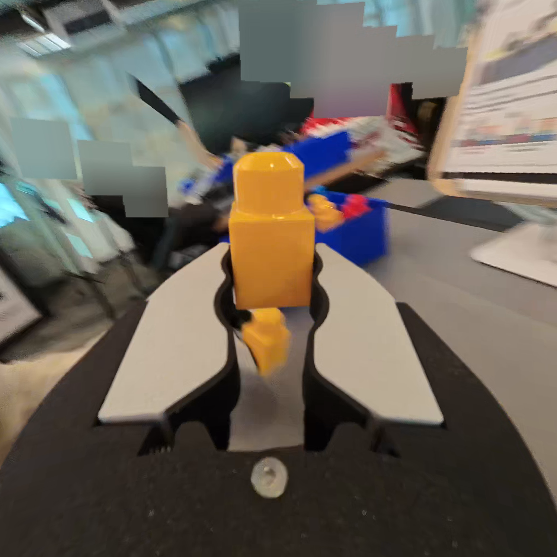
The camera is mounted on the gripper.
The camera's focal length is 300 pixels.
- 3D distance between point <533, 103> and point <78, 288> (feet): 15.3
- camera distance point <111, 55> minus point <533, 103> (feet): 12.1
- point <69, 21> farther than point <314, 158> by (feet): 7.5
- farther from camera (point <78, 288> vs point <193, 533>): point <78, 288>
- distance camera to point <20, 81> (feet): 12.5
